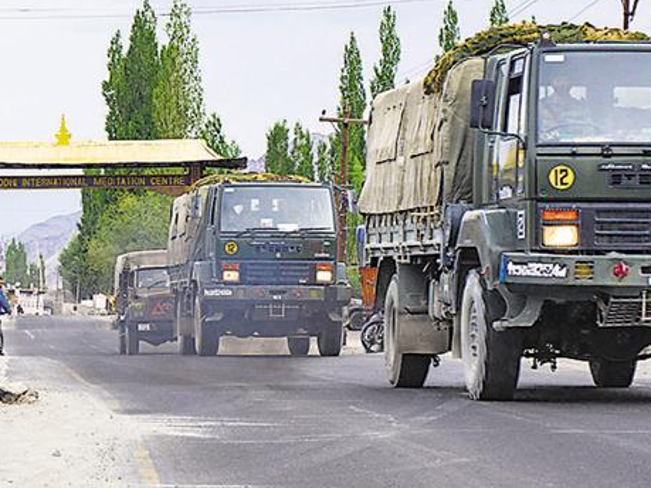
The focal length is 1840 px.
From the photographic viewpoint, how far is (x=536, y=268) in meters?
16.9

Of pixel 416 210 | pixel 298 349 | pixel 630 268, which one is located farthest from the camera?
pixel 298 349

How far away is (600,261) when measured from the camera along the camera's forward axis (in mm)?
16815

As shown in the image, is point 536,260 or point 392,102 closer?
point 536,260

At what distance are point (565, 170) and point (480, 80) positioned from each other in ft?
5.48

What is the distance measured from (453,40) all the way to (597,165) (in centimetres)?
6219

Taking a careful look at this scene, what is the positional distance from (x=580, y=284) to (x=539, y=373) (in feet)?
32.5

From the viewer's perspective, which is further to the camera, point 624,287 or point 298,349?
point 298,349

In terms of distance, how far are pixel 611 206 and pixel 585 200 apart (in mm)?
253

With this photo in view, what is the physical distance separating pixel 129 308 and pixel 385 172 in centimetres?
1914

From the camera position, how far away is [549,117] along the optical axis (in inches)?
678

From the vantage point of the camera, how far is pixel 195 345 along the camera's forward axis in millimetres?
36942

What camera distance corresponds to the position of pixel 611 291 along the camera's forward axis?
16.9 metres

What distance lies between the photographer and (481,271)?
697 inches

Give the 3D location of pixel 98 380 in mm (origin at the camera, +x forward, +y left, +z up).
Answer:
(25243, 3104, -1872)

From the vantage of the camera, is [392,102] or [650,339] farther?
[392,102]

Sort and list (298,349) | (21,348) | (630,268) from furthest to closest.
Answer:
(21,348) > (298,349) > (630,268)

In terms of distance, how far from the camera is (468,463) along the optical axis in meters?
12.5

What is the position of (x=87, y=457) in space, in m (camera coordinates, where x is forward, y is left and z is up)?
(13.40, 1.73, -1.55)

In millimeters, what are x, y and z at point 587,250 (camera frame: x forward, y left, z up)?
(17050, -2432, -59)

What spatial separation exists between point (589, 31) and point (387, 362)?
5329mm

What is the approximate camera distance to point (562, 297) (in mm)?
17022

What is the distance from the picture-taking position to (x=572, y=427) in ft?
49.5
